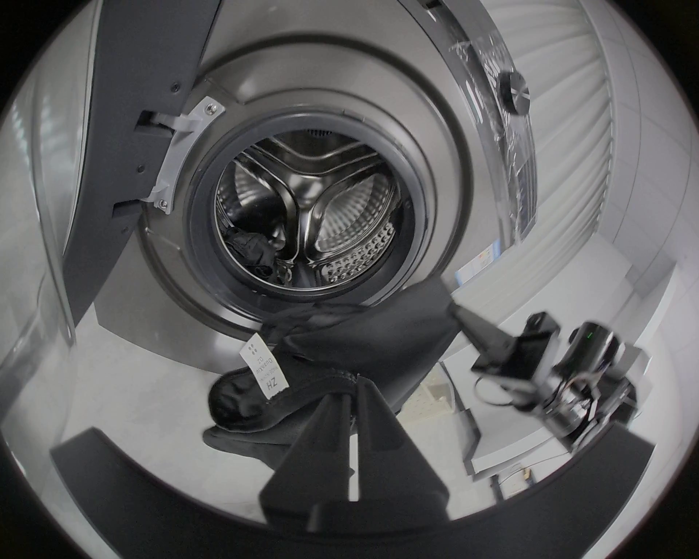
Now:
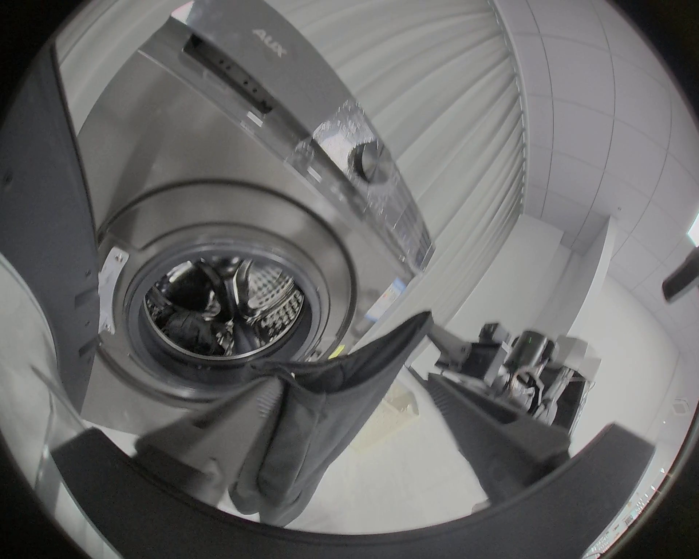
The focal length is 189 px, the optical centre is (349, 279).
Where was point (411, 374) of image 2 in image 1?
[443, 368]
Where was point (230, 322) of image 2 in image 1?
[291, 261]
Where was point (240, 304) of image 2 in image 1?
[307, 244]
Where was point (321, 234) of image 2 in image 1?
[452, 150]
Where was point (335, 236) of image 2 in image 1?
[464, 157]
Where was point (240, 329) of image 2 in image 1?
[302, 268]
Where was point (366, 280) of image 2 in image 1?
[473, 227]
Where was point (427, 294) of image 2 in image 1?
[487, 288]
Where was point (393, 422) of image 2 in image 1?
[426, 408]
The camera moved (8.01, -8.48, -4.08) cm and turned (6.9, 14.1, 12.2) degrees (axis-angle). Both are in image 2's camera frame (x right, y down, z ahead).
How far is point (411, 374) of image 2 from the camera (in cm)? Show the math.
In image 1: (443, 368)
Lens distortion: too large to triangulate
Depth: about 225.2 cm
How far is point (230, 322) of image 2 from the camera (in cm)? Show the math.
In image 1: (291, 261)
Lens distortion: too large to triangulate
Depth: about 57.2 cm
